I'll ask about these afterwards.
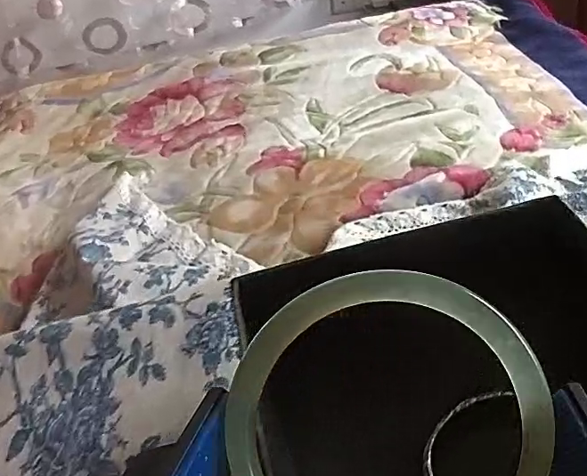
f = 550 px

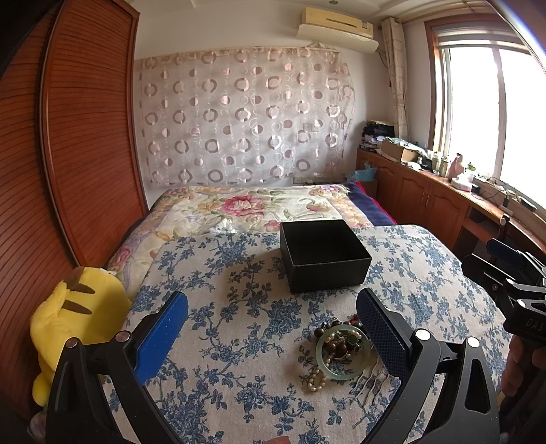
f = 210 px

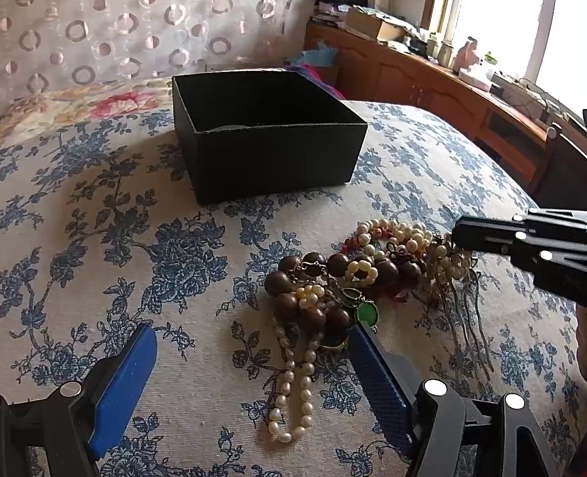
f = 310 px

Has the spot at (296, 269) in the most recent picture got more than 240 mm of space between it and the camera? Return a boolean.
False
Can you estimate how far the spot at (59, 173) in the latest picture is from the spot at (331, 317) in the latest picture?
251 mm.
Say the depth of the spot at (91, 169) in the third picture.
215 mm.
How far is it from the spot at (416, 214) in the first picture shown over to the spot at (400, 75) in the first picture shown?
463 mm.
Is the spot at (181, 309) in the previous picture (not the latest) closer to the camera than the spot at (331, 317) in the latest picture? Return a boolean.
True
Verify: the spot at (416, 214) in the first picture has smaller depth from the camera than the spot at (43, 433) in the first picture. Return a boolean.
False
